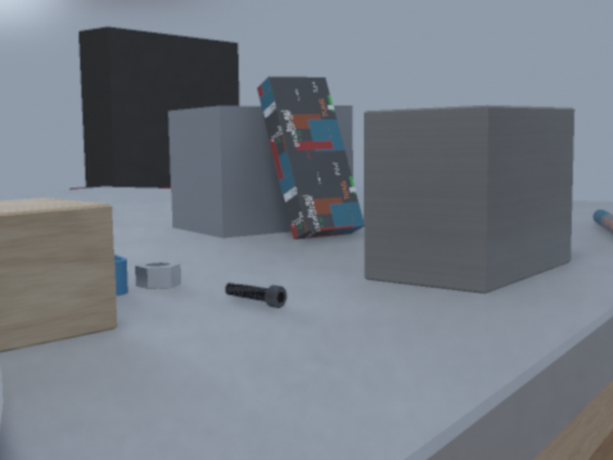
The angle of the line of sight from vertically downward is 83 degrees.
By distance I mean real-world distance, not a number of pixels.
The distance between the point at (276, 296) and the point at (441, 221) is 3.4 in.
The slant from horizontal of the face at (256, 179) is 90 degrees.
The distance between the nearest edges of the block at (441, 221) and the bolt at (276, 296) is 2.7 in.
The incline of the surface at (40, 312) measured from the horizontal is 90 degrees.
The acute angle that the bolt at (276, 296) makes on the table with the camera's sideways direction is 40 degrees.
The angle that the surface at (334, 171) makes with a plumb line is 23 degrees.
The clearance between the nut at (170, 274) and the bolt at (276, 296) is 1.6 in.
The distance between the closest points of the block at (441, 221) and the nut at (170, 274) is 3.5 in.
